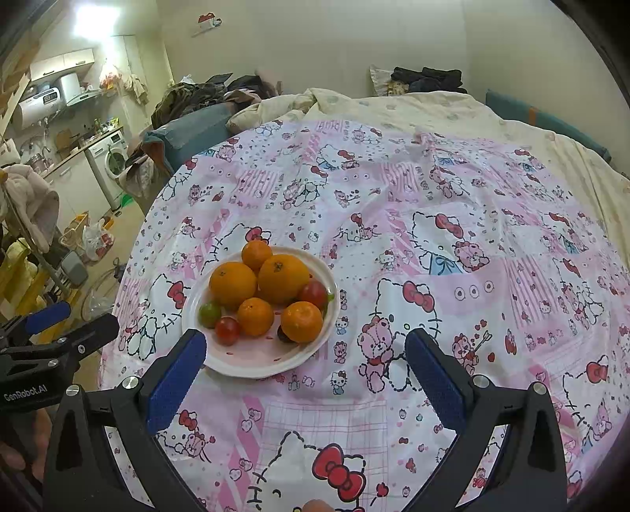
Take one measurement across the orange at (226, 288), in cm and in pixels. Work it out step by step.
Actual span ≈ 6.2 cm
Opposite edges: (212, 300), (251, 269)
Span in pixels = √((251 − 212)² + (300 − 269)²) = 50 px
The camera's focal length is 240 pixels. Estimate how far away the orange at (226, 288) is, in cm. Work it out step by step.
Depth = focal length × actual span ÷ span in pixels = 240 × 6.2 ÷ 50 = 29.8 cm
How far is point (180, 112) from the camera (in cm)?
70.9
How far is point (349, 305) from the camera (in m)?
0.283
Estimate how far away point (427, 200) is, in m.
0.395
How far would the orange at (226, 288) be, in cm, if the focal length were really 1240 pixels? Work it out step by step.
Depth = focal length × actual span ÷ span in pixels = 1240 × 6.2 ÷ 50 = 153.8 cm
